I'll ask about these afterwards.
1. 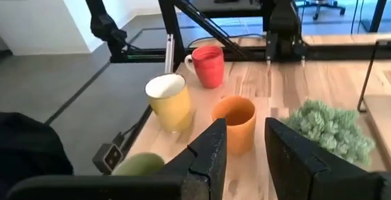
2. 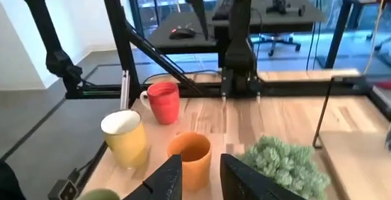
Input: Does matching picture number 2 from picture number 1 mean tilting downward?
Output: no
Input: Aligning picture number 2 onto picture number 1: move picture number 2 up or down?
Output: up
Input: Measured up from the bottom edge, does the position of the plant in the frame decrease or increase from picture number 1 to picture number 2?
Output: decrease
